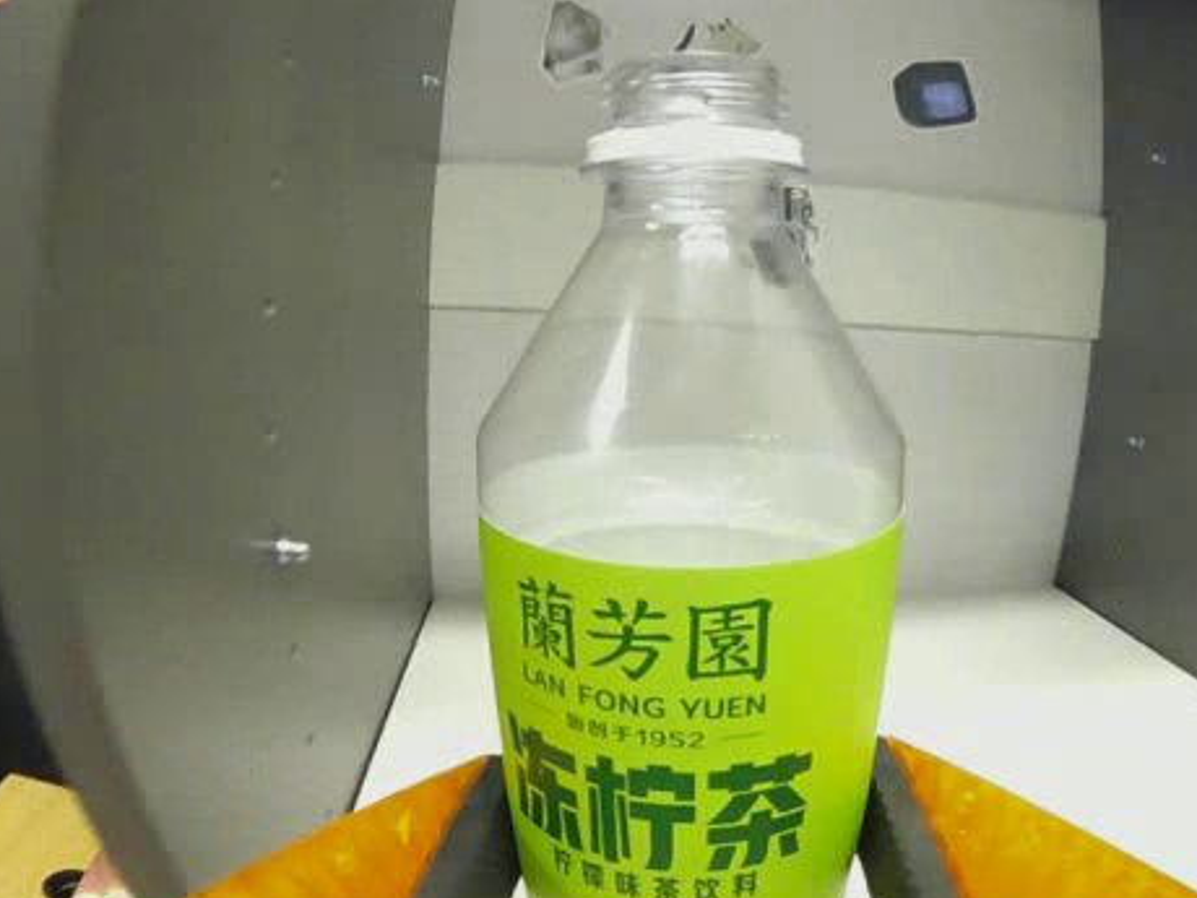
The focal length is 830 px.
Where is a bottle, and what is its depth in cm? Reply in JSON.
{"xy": [693, 454], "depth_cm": 9.8}
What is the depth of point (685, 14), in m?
0.38
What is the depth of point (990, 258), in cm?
41.5
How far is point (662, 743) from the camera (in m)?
0.10
